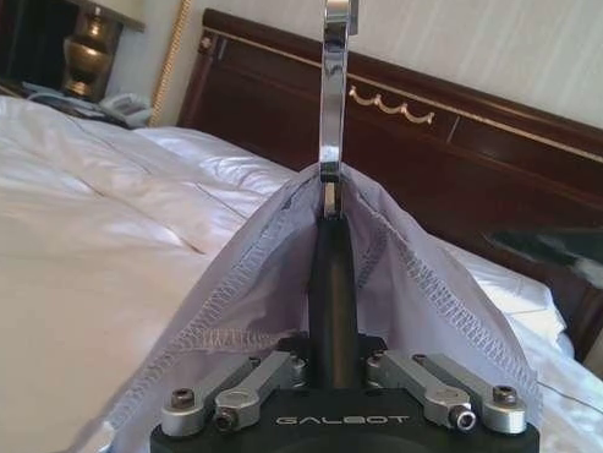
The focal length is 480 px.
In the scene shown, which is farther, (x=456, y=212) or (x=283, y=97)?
(x=283, y=97)

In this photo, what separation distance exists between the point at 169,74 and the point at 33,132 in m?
1.206

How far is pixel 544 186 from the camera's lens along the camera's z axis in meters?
1.603

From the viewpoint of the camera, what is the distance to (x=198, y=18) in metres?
2.293

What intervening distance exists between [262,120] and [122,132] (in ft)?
2.328

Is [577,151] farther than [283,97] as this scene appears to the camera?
No

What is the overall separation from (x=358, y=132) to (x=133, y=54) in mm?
1343

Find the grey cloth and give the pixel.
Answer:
(398,292)

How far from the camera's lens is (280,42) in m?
2.029

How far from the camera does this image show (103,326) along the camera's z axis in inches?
22.61

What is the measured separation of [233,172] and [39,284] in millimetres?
1141

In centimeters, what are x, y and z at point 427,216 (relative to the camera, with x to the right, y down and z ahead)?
(47.0, -3.9, 179.7)

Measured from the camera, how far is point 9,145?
1.197 meters

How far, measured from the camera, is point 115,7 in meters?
2.163

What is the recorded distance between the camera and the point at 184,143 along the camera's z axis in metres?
1.813

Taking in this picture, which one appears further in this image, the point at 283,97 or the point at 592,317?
the point at 283,97

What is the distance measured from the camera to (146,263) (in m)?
0.769

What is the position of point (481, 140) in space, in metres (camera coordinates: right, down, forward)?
(0.631, -0.303, 1.691)
